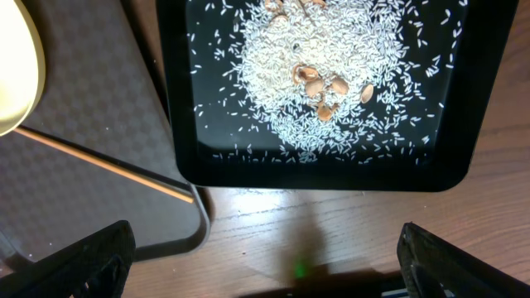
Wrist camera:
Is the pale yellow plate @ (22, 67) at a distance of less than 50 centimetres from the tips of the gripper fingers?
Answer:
yes
